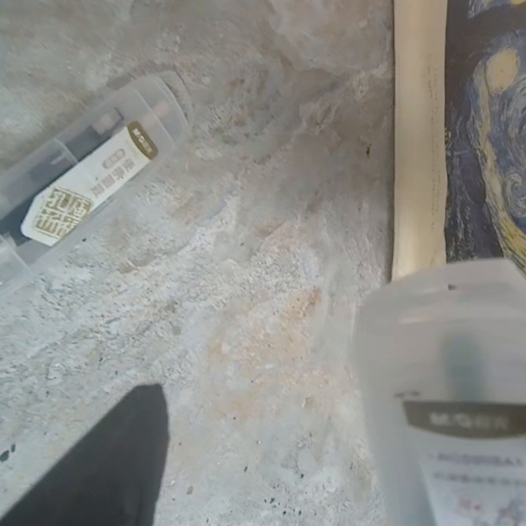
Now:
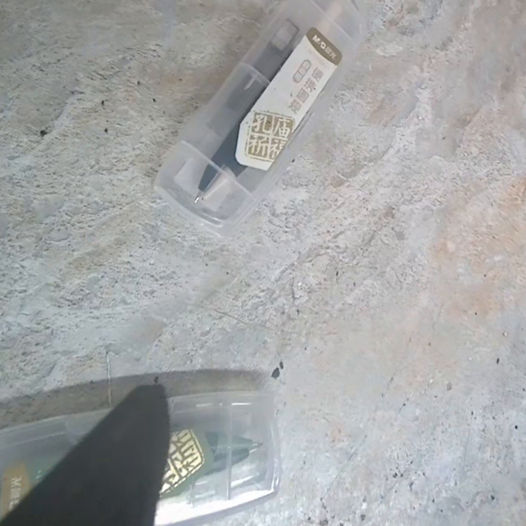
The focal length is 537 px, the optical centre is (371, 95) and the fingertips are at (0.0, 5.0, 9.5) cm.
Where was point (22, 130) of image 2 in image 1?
out of view
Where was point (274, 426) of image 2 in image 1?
out of view
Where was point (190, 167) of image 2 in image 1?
out of view
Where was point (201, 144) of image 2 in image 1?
out of view
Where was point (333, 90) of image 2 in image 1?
[143, 181]
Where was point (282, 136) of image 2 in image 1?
[76, 216]
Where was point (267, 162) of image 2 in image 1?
[53, 238]
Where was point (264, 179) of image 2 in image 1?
[47, 254]
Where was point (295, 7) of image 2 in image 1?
[124, 98]
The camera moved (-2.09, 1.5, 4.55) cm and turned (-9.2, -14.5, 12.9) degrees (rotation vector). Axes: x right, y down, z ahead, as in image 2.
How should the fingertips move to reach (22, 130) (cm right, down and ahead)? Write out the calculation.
Match in image 1: out of view, so can't triangulate
Estimated depth ~ 21.4 cm
Right of the camera ~ -13.8 cm
Down from the camera ~ 1.2 cm
Offset = (right, down, depth) - fingertips = (-13.8, 1.2, 21.4) - (0.0, 5.0, 9.5) = (-13.8, -3.8, 11.9) cm
Between the fingers? no
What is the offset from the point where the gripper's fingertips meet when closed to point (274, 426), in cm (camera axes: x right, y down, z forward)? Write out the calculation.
Match in image 1: out of view, so can't triangulate
Estimated depth ~ 22.9 cm
Right of the camera ~ -4.1 cm
Down from the camera ~ 13.2 cm
Offset = (right, down, depth) - fingertips = (-4.1, 13.2, 22.9) - (0.0, 5.0, 9.5) = (-4.1, 8.2, 13.4) cm
Between the fingers? no
